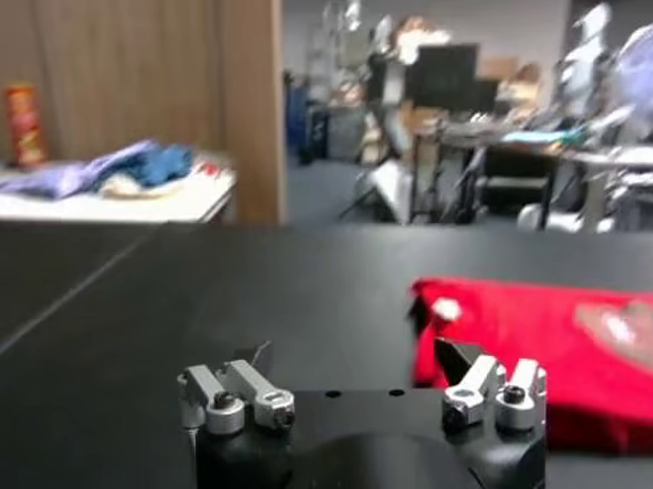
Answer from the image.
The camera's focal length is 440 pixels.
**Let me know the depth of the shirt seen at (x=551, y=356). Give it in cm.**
roughly 32.9 cm

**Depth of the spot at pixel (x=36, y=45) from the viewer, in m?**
roughly 1.264 m

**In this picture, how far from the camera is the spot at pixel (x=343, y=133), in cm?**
roughly 607.2 cm

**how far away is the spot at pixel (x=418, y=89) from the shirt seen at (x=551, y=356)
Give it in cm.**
roughly 213.4 cm

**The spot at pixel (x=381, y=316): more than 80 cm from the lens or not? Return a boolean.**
false

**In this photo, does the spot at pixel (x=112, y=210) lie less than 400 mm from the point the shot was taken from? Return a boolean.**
false

